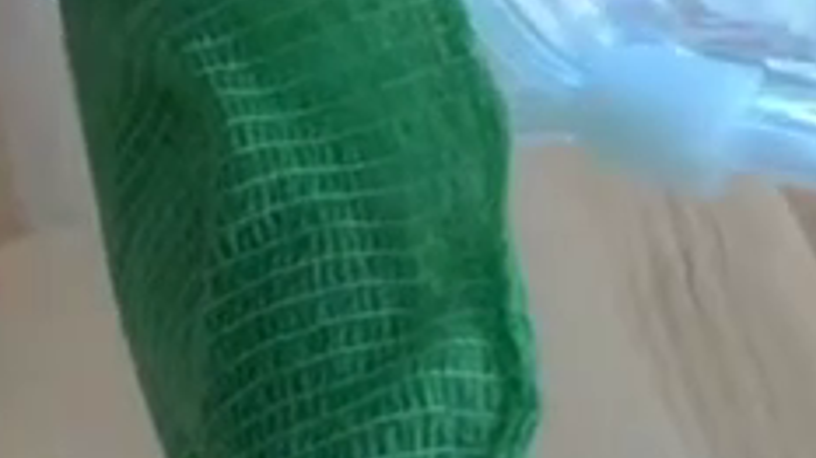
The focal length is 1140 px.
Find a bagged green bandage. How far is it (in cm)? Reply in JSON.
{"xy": [292, 120], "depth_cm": 8.8}
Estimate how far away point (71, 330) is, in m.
0.212
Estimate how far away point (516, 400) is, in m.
0.081
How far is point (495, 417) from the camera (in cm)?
8.0
